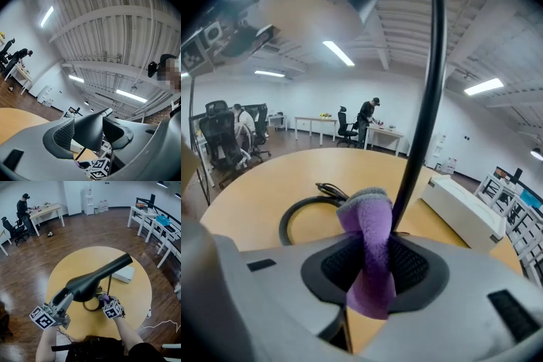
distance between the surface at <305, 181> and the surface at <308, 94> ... 4971 mm
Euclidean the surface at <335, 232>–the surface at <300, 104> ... 5432 mm
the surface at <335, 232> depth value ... 193 mm
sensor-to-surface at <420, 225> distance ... 213 mm
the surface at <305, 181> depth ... 319 mm
